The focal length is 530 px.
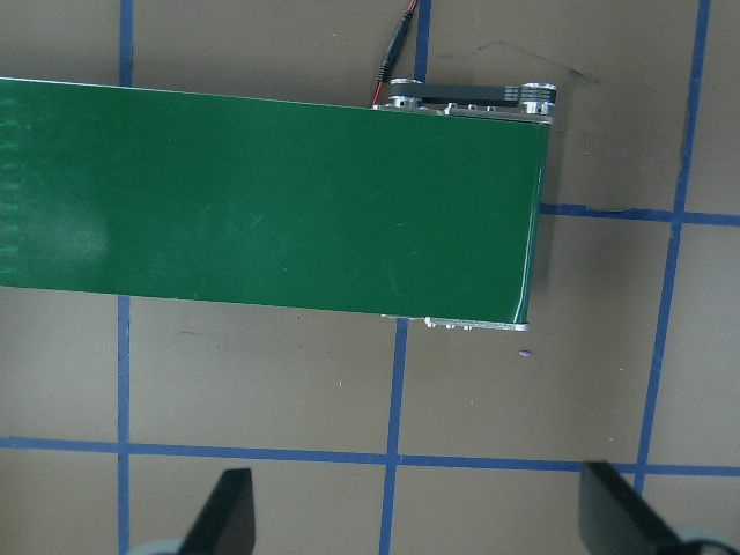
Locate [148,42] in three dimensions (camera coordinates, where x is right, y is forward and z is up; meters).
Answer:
(-0.184, 0.434, 0.191)

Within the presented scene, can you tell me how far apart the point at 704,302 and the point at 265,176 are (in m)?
0.40

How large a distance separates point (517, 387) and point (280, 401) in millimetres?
217

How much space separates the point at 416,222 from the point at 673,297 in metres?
0.26

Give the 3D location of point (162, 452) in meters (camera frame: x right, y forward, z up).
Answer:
(-0.194, 0.487, -0.161)

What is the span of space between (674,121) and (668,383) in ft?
0.78

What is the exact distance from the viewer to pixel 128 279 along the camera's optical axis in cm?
39.0

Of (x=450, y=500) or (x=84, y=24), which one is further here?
(x=450, y=500)

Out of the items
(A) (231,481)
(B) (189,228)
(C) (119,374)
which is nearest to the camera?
(A) (231,481)

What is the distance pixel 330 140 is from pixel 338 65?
0.315ft

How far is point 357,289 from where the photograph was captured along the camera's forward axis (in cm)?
39.8

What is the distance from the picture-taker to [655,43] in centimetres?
45.1

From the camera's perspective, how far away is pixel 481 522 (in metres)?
0.51

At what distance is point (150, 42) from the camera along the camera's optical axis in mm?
434

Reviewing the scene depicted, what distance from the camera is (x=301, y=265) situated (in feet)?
1.29

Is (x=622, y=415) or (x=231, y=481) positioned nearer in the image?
(x=231, y=481)

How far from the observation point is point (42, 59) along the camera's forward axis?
43.2 centimetres

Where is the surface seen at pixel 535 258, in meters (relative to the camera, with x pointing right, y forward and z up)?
(0.143, 0.474, 0.016)

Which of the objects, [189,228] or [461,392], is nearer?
[189,228]

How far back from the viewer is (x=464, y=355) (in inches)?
19.07

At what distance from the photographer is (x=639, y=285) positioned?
18.96 inches

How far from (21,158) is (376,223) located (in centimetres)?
25.6

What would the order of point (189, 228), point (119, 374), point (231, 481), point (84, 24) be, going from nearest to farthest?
point (231, 481) < point (189, 228) < point (84, 24) < point (119, 374)
